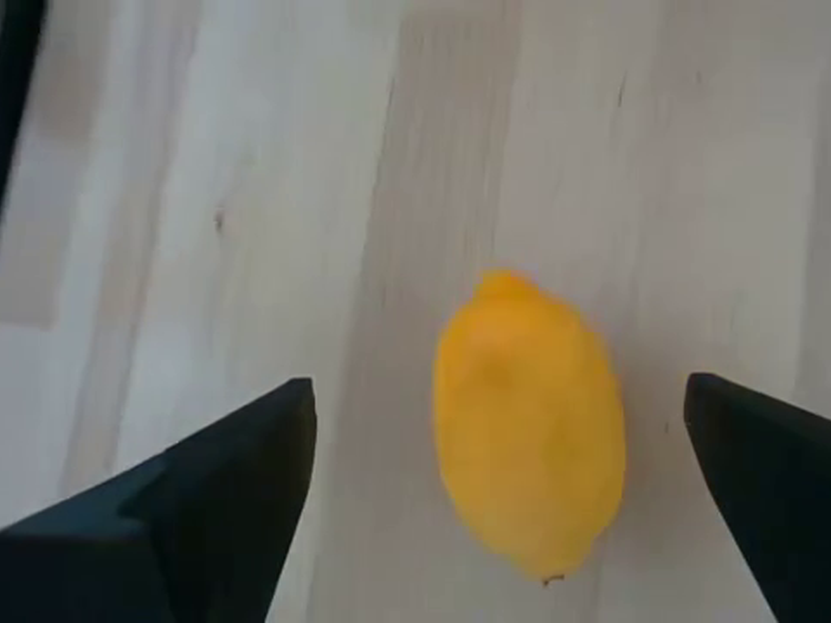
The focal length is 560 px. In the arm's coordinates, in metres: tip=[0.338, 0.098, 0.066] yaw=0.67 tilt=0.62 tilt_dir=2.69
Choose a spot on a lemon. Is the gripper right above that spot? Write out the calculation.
Lemon: at (528, 424)
Where the gripper would land: (528, 410)
Gap right in the picture ~ 0.000 m
Gap up in the picture ~ -0.004 m
Picture right, in the arm's axes = (cos(yaw), sin(yaw)) = (cos(0.67), sin(0.67)) = (0.784, 0.621)
Picture up, in the arm's axes = (-sin(yaw), cos(yaw)) = (-0.621, 0.784)
Move = gap right * picture right + gap up * picture up = 0.000 * (0.784, 0.621) + (-0.004) * (-0.621, 0.784) = (0.002, -0.003) m
Target = tip + move = (0.338, 0.098) + (0.002, -0.003) = (0.340, 0.095) m
Length of the move = sqrt(0.002**2 + (-0.003)**2) = 0.004 m
Lined up (within 0.02 m)? 0.004 < 0.02, so yes
